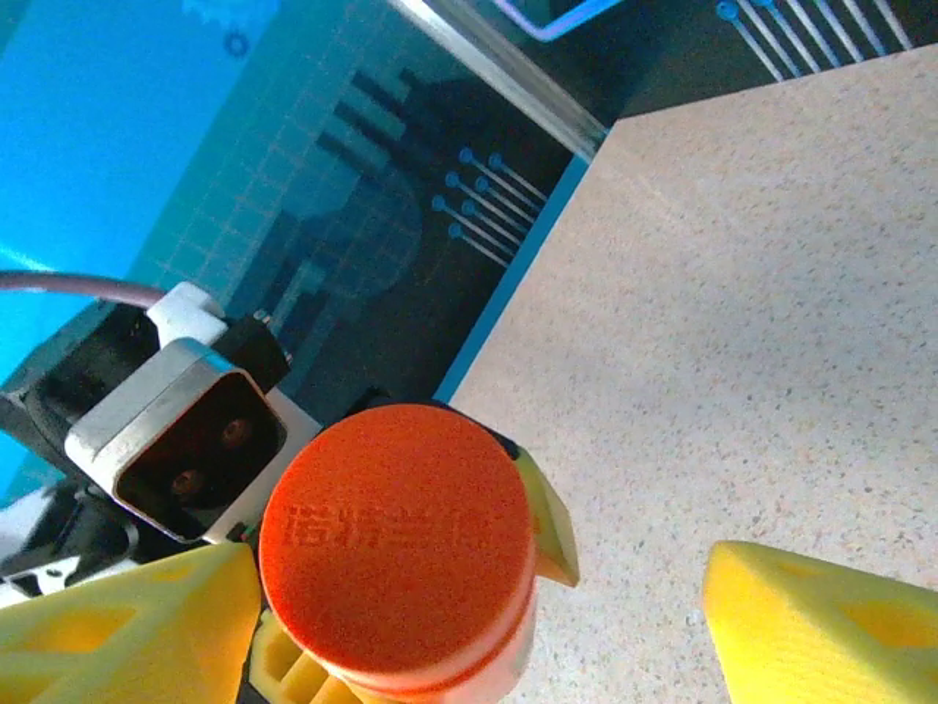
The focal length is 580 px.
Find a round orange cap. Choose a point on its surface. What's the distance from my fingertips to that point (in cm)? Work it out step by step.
Where the fingertips would meet: at (479, 571), depth ≈ 9.3 cm
Round orange cap: at (397, 541), depth ≈ 9.7 cm
Forward = object depth − fingertip depth = 9.7 − 9.3 = 0.4 cm
Right of the fingertips ≈ -1.4 cm
Down from the fingertips ≈ -0.4 cm
Total distance = √(forward² + right² + down²) = √(0.4² + (-1.4)² + (-0.4)²) = 1.5 cm
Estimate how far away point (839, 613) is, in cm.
6.6
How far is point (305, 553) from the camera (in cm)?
9.5
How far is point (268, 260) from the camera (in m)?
0.713
